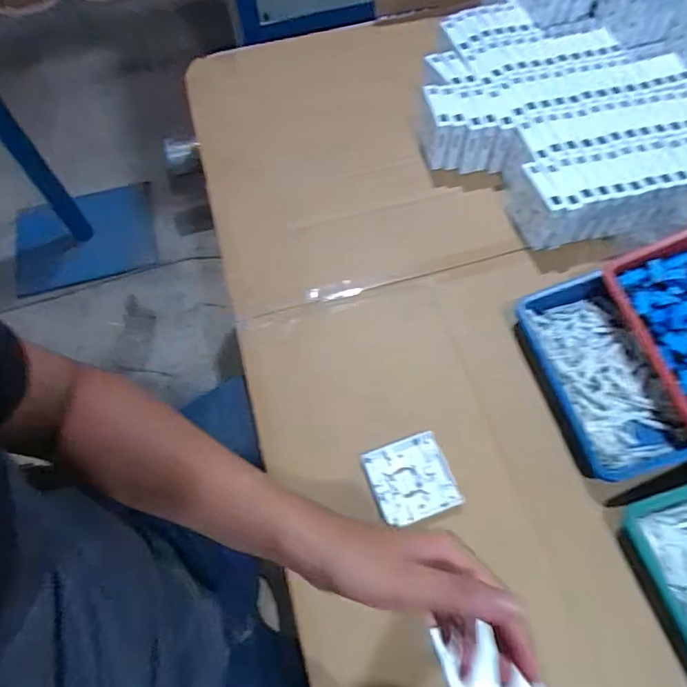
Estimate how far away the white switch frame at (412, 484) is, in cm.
56.6
